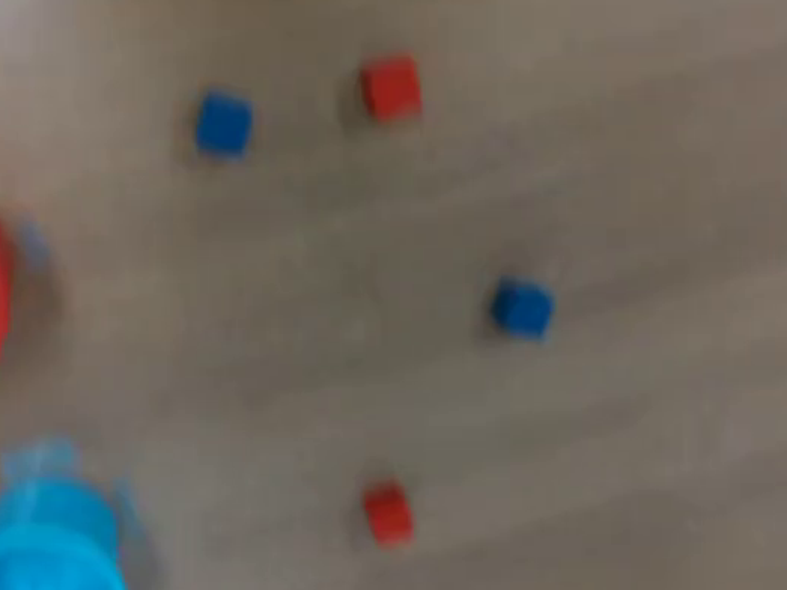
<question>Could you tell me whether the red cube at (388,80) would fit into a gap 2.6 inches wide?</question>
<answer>yes</answer>
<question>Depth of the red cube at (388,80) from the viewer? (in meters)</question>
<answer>about 0.497 meters</answer>
